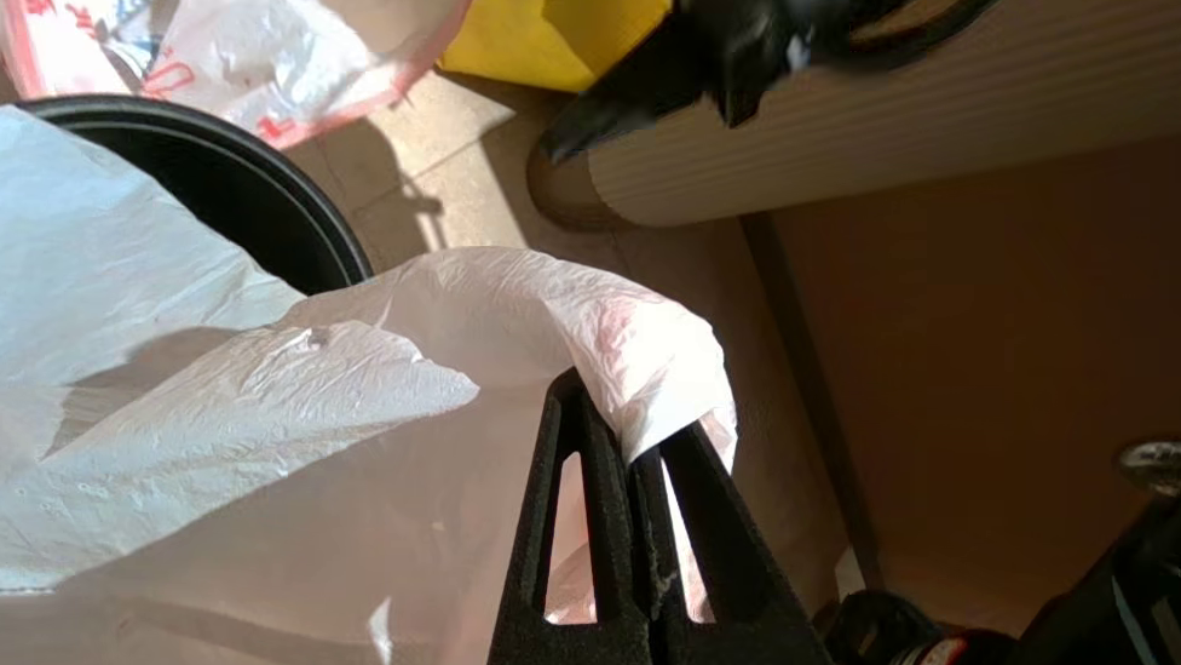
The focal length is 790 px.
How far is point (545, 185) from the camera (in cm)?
89.7
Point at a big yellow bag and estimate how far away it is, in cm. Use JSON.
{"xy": [553, 24], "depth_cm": 71.8}
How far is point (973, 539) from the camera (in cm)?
128.2
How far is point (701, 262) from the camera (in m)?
1.160
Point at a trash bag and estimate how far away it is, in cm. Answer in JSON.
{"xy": [283, 51], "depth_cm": 51.4}
